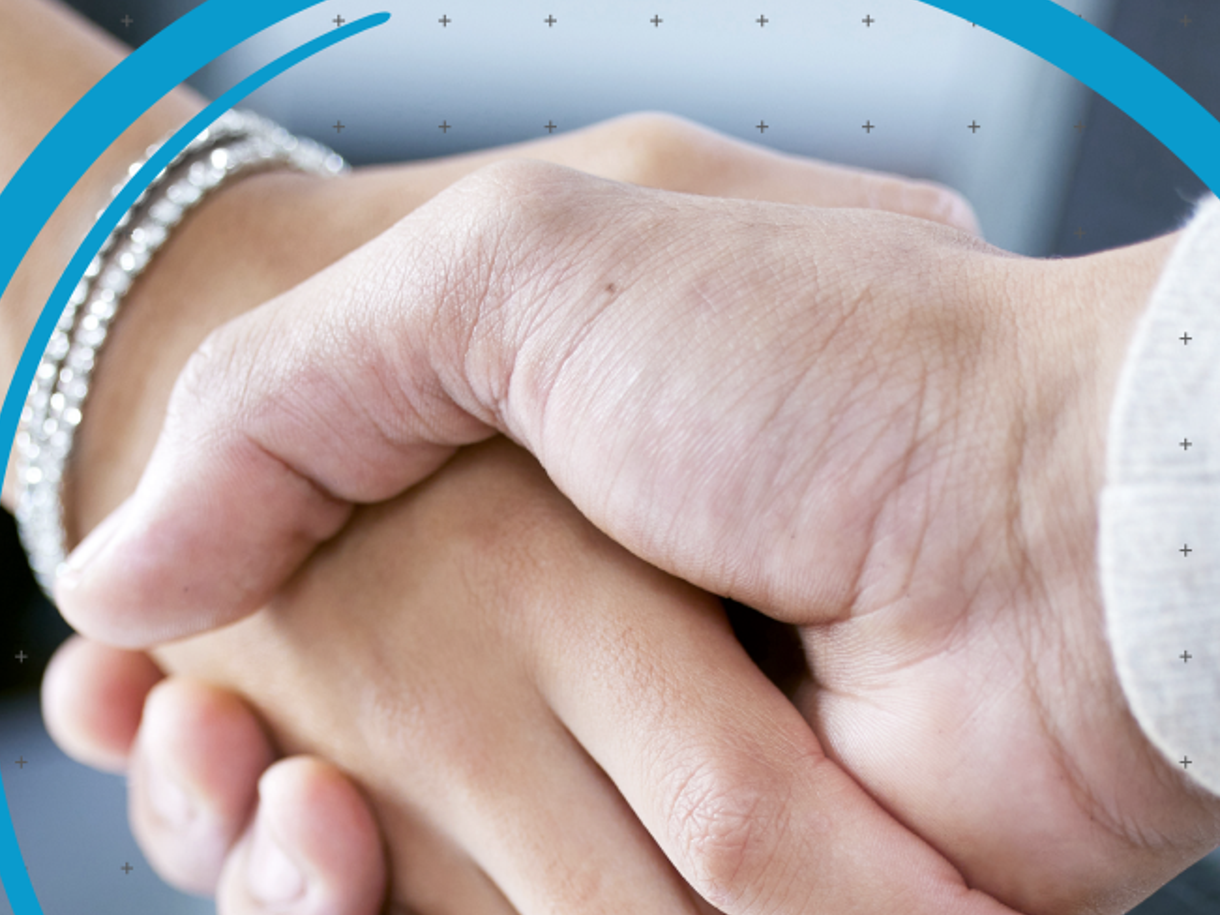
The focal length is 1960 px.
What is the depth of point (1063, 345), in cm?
21.1
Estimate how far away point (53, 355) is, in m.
0.25
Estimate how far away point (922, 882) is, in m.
0.23
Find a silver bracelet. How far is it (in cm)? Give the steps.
Position in the image: (100, 312)
Edge pixels: (19, 535), (244, 115)
Span in pixels = √((244 − 19)² + (535 − 115)²) = 476 px
Physical span ≈ 6.0 cm
Depth = focal length × physical span / span in pixels = 1960 × 6.0 / 476 = 24.7 cm
